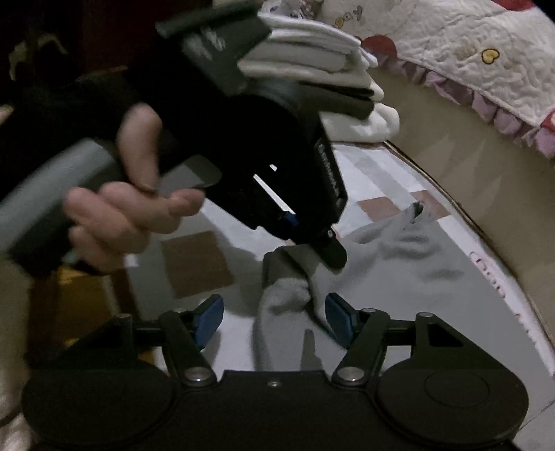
hey which is further back, pixel (121, 297) or pixel (217, 221)
pixel (217, 221)
please estimate depth for pixel (128, 190)
[cm] Number only.
10.0
Answer this for the image: pixel (483, 250) closer to the camera than pixel (240, 260)?
no
distance pixel (128, 190) and pixel (122, 286)
[cm] Number only.
13.2
